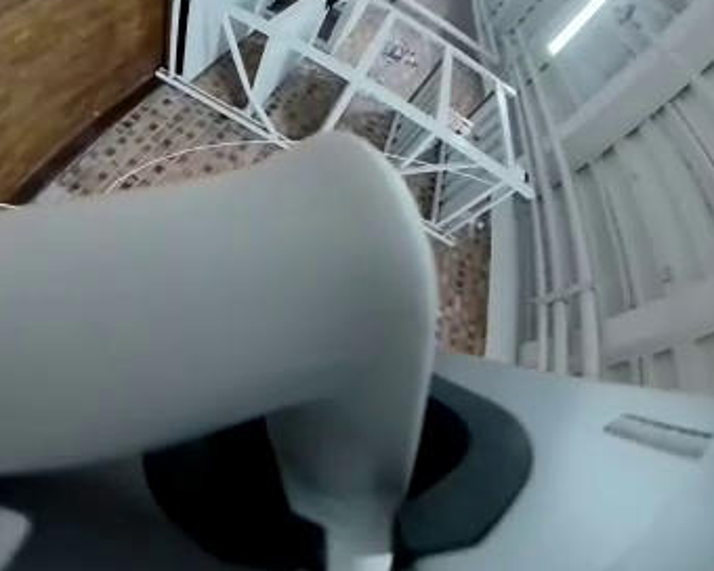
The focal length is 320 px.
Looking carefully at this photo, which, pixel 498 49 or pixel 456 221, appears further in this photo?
pixel 498 49

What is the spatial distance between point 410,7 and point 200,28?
307.2cm

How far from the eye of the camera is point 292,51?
4.693 ft

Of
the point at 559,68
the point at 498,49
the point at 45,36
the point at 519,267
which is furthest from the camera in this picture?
the point at 498,49

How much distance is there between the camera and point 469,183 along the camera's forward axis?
1.688m

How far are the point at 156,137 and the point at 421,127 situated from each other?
54.21 inches

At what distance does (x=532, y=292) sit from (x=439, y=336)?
3.183 feet

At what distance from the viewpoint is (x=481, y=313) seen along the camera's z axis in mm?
1899

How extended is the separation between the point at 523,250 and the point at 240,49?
2.494 metres

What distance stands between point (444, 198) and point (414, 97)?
0.755 m

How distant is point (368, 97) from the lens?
6.560ft

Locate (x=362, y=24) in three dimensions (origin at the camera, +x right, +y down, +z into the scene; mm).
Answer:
(111, -2469, 2364)

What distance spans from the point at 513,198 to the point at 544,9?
9.611ft

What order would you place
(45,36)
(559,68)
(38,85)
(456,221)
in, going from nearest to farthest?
(45,36)
(38,85)
(456,221)
(559,68)

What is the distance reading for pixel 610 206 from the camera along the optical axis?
1963 millimetres

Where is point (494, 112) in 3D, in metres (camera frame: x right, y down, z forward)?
(0.878, -0.999, 1.682)

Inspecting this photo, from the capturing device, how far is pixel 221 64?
1.470 metres

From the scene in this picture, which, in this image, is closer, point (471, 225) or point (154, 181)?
point (154, 181)

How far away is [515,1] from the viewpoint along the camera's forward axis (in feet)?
10.458

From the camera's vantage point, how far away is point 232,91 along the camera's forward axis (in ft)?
4.807

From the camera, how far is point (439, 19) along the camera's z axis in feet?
9.042

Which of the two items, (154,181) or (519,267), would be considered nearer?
(154,181)

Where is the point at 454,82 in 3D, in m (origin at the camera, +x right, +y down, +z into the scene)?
(1.062, -1.982, 2.736)
